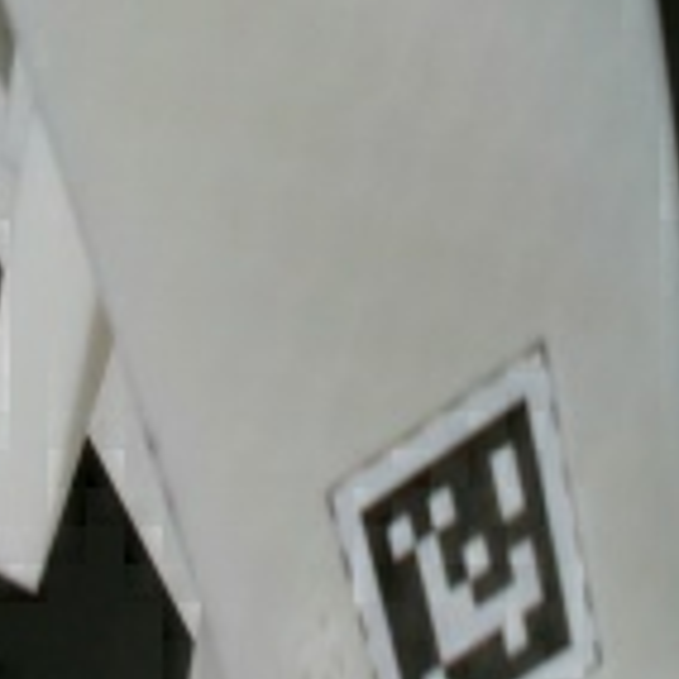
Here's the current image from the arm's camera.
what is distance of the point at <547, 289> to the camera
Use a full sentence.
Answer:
The point at <547, 289> has a depth from the camera of 3.1 in.
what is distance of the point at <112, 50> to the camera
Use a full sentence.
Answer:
The point at <112, 50> has a depth from the camera of 2.8 in.
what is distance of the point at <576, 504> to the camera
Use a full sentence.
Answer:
The point at <576, 504> has a depth from the camera of 3.3 in.
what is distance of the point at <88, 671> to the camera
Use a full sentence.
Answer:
The point at <88, 671> has a depth from the camera of 10.9 in.
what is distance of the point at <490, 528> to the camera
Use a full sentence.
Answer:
The point at <490, 528> has a depth from the camera of 3.3 in.
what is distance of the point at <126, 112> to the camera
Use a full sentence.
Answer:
The point at <126, 112> has a depth from the camera of 2.8 in.
